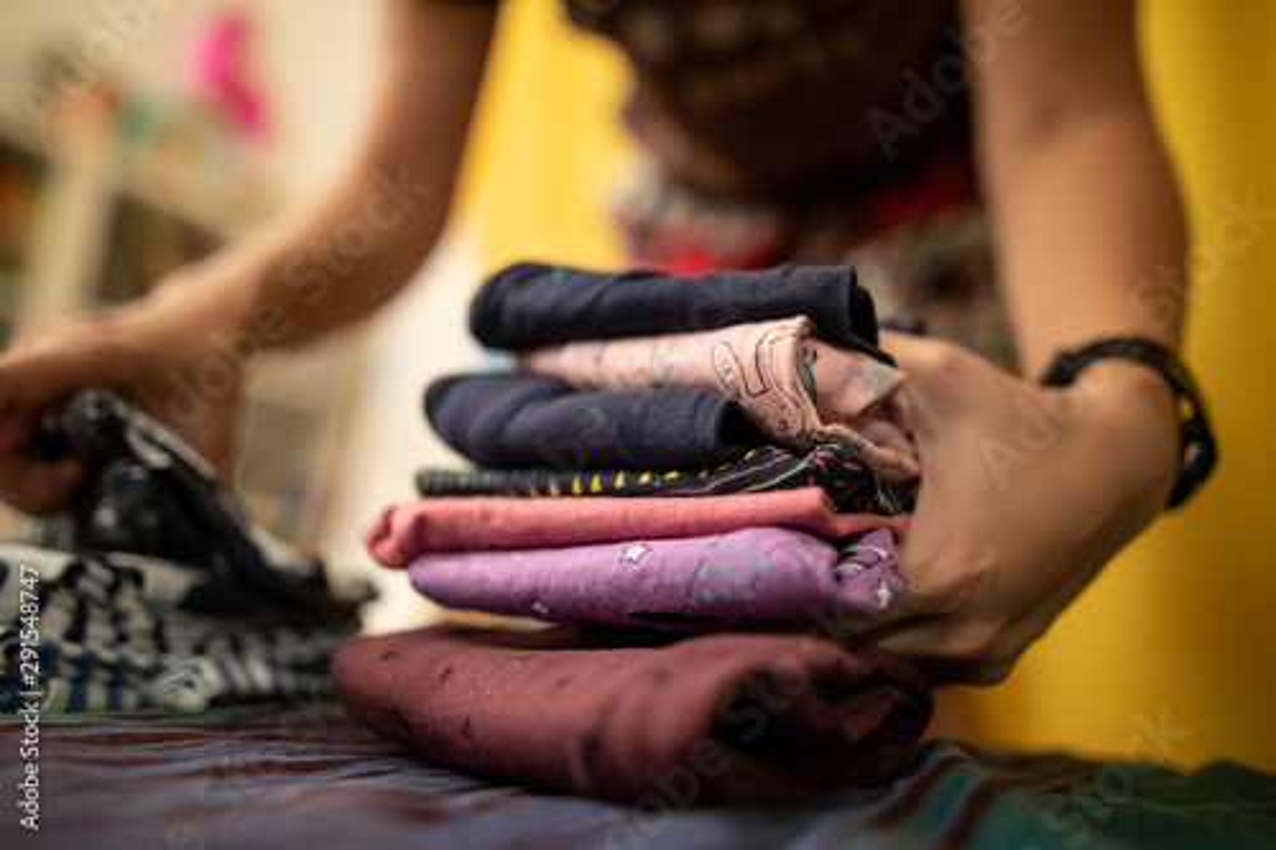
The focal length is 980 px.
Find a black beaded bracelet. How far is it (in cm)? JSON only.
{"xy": [1182, 391], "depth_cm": 41.2}
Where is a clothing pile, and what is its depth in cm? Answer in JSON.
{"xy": [657, 544], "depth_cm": 32.6}
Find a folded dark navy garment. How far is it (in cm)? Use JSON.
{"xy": [664, 305], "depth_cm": 36.8}
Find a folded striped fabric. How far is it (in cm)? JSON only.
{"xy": [687, 483], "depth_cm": 33.8}
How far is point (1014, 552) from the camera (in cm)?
36.1
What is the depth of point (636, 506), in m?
0.34
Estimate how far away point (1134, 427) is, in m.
0.39
